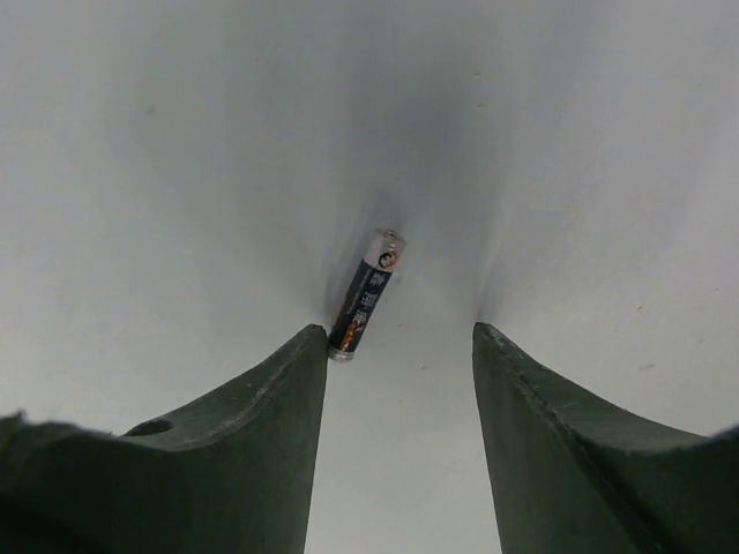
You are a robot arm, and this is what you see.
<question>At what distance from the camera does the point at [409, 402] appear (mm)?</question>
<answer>163 mm</answer>
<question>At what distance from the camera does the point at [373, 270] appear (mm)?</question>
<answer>148 mm</answer>
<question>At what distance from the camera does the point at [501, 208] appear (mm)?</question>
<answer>140 mm</answer>
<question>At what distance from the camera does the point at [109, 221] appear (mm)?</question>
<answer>157 mm</answer>
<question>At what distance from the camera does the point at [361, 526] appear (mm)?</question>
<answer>181 mm</answer>
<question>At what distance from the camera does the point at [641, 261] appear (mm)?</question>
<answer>139 mm</answer>
